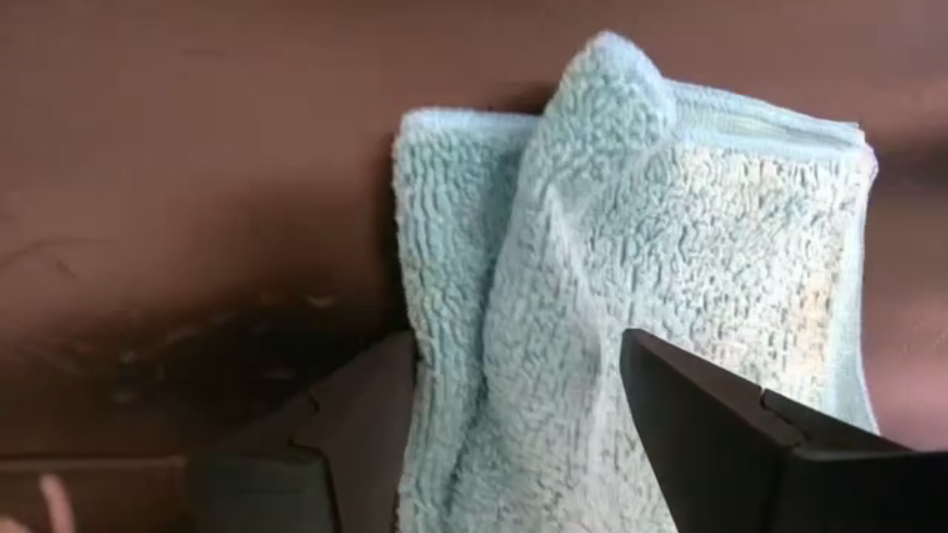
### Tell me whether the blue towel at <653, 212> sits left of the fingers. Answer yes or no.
No

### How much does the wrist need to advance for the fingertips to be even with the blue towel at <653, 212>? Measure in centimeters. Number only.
2.5

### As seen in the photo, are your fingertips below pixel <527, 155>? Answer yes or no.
Yes

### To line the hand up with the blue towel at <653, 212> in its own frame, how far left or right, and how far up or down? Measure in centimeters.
3.5 to the right; 2.8 up

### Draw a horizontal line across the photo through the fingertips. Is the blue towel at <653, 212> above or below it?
Above

